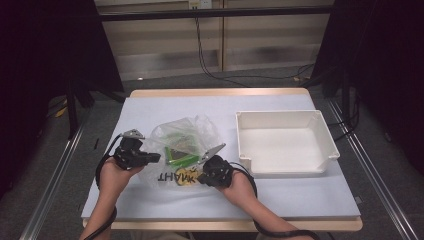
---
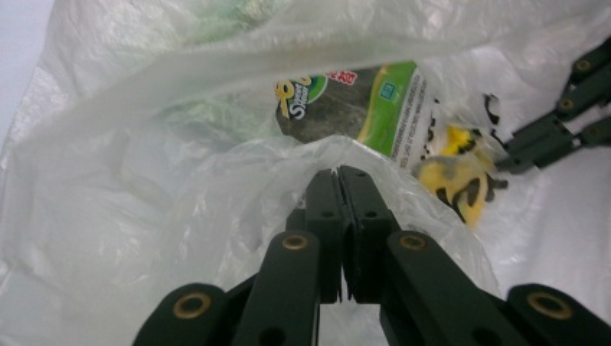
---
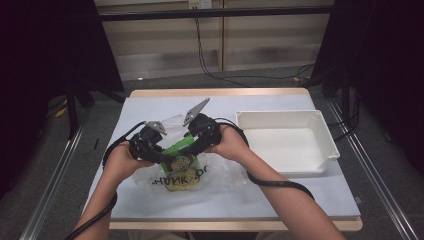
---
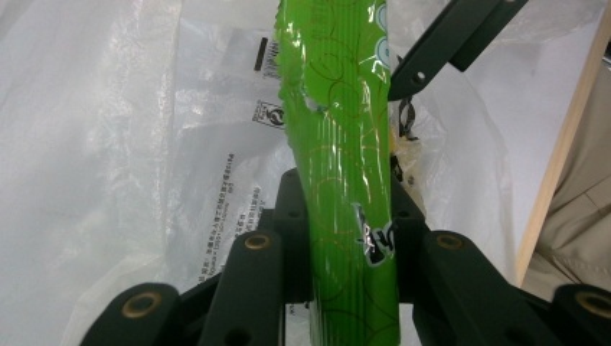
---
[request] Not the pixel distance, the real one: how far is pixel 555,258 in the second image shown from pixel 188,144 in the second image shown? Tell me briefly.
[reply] It comes to 23.5 centimeters.
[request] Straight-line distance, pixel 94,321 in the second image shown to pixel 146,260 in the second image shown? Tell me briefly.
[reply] The distance is about 3.3 centimeters.
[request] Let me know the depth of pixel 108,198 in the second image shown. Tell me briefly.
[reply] 16.5 centimeters, roughly.
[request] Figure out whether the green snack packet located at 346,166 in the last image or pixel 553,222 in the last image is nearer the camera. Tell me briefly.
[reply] The green snack packet located at 346,166 in the last image is in front.
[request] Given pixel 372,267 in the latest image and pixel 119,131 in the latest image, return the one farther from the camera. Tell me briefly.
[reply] Pixel 119,131 in the latest image is deeper.
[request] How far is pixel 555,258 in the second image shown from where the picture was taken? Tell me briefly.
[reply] Roughly 19.6 centimeters from the viewpoint.
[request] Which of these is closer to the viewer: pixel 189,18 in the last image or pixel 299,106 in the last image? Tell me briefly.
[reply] It's pixel 299,106 in the last image.
